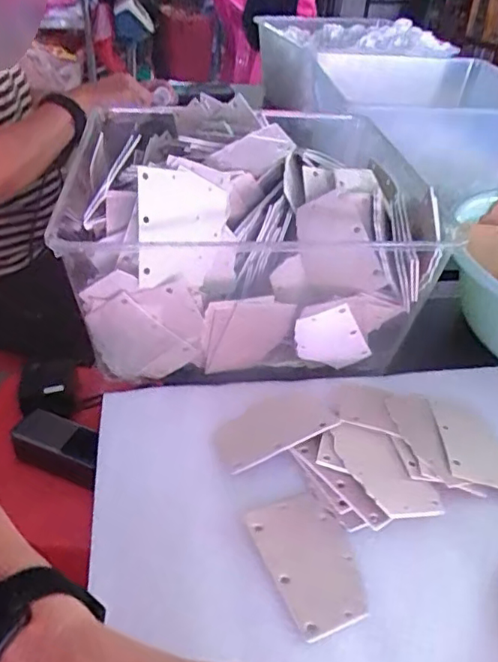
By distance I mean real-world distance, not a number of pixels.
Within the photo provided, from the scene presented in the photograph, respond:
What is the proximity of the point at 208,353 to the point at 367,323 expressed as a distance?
13.5 centimetres

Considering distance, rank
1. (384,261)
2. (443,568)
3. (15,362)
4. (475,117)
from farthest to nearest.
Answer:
(15,362) → (475,117) → (384,261) → (443,568)

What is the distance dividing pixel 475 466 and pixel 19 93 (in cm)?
98.7

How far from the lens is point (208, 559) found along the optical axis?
1.165 ft

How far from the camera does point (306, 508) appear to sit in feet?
1.257

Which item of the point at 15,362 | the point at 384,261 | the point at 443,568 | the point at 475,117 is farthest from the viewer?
the point at 15,362

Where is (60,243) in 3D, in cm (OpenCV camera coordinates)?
(-12.3, -5.7, 37.0)

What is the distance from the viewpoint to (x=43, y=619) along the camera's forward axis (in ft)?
0.728

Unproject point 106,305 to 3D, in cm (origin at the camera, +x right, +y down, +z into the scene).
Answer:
(-10.7, -1.9, 42.8)

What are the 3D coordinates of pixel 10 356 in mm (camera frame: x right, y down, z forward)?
(-432, 47, 1030)

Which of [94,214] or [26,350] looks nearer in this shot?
[94,214]

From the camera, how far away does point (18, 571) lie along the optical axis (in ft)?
0.812

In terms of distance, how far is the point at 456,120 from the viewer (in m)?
0.725

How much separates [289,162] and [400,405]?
0.231 metres

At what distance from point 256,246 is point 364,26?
3.470ft

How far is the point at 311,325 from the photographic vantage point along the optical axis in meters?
0.452

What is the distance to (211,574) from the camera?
34.8cm

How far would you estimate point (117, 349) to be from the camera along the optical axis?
459mm

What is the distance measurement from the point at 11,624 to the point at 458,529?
0.887 feet

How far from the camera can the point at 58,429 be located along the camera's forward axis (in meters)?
0.742

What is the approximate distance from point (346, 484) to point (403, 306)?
0.160 meters

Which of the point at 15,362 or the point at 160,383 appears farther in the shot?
the point at 15,362

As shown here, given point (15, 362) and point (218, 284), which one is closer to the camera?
point (218, 284)
